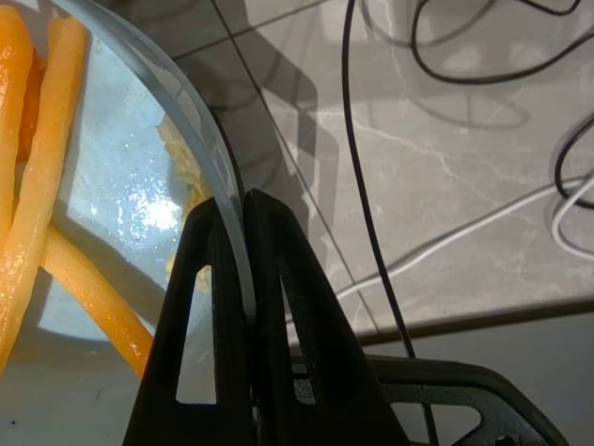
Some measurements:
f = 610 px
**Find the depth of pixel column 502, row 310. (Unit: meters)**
Approximately 0.906 meters.

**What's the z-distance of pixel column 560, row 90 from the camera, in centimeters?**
Approximately 64.0 centimeters.

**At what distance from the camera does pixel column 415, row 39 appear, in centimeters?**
Approximately 59.5 centimeters.

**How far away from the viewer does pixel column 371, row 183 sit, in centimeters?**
Approximately 72.8 centimeters.

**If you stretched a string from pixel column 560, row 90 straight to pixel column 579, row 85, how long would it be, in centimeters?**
Approximately 1.6 centimeters.

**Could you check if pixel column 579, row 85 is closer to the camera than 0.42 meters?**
No.

